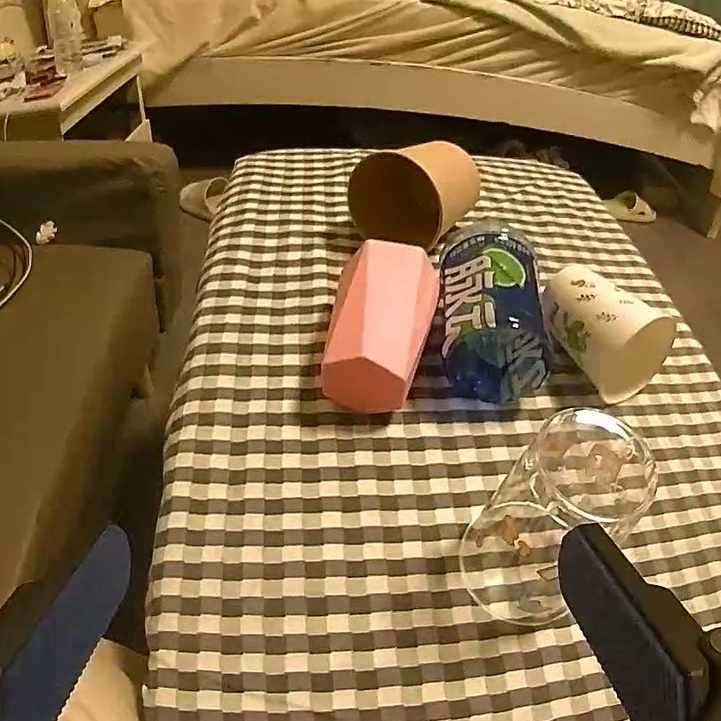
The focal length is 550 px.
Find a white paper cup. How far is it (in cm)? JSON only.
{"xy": [612, 332], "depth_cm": 30.4}
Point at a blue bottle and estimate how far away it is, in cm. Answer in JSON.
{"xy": [493, 324], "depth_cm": 28.9}
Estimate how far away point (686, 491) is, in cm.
29.0
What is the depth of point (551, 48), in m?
1.180
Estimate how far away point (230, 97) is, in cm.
133.5
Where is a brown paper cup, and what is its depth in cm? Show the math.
Pixel: (414, 192)
Edge pixels: (348, 195), (478, 195)
Size in the image = 478 - 348 = 130 px
True size ≈ 10.7 cm
Depth = focal length × true size / size in the image = 550 × 10.7 / 130 = 45.3 cm
